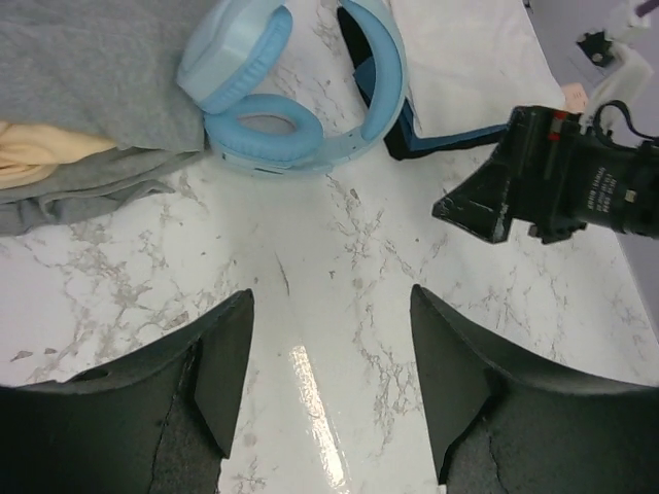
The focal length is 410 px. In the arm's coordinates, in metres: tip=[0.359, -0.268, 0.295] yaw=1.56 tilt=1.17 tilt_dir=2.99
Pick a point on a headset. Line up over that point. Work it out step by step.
Headset: at (239, 41)
Where the gripper would land: (243, 338)
Error right in the picture ≈ -0.033 m
Error up in the picture ≈ 0.218 m
Picture right, in the arm's axes = (cos(yaw), sin(yaw)) = (cos(1.56), sin(1.56)) = (0.011, 1.000)
Picture up, in the arm's axes = (-sin(yaw), cos(yaw)) = (-1.000, 0.011)
Move = error right × picture right + error up × picture up = -0.033 × (0.011, 1.000) + 0.218 × (-1.000, 0.011) = (-0.218, -0.031) m
New position = tip + move = (0.359, -0.268) + (-0.218, -0.031) = (0.141, -0.299) m
Length of the move = √((-0.218)² + (-0.031)²) = 0.220 m
Lined up to begin with (within 0.02 m)? 0.220 ≥ 0.02, so no
